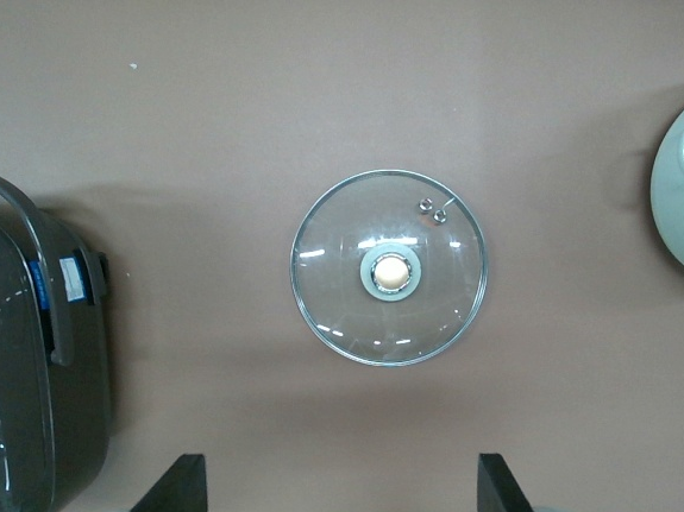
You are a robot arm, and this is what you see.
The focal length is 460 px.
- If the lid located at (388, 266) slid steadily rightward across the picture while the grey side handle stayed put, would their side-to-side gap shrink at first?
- No
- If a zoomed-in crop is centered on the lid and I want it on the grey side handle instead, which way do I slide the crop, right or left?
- Left
